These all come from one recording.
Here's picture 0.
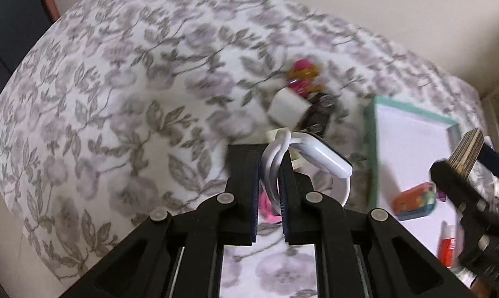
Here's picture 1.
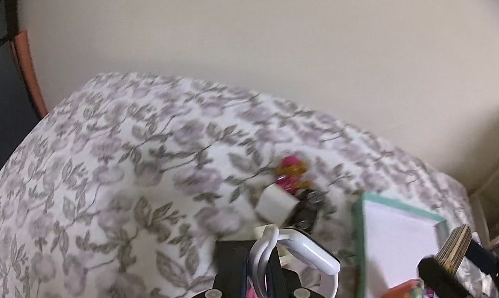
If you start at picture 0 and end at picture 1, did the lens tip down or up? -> up
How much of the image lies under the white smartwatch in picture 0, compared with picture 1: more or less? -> more
